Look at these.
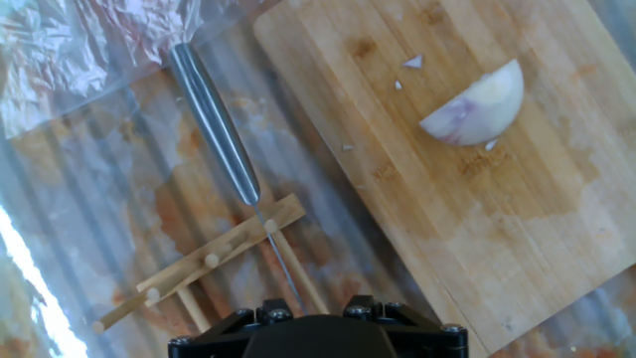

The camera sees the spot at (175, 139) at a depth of 39.8 cm.
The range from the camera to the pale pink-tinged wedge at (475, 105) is 32.9 cm.
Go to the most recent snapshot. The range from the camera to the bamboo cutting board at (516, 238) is 36.8 cm.
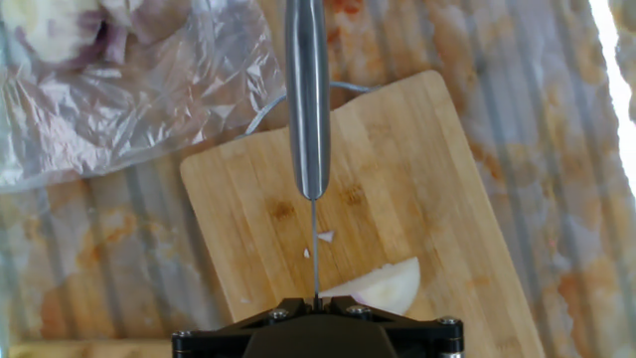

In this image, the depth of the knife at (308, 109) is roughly 15.0 cm.
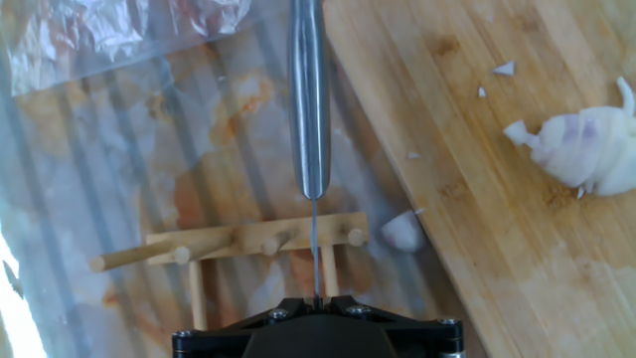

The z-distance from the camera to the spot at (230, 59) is 34.4 cm.
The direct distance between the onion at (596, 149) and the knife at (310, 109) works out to 21.1 cm.
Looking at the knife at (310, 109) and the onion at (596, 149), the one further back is the onion.
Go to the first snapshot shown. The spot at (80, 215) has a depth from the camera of 40.4 cm.
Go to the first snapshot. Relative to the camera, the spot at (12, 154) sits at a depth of 40.6 cm.
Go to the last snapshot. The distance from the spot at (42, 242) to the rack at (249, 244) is 16.0 cm.
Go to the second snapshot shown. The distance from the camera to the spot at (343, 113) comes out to 38.1 cm.
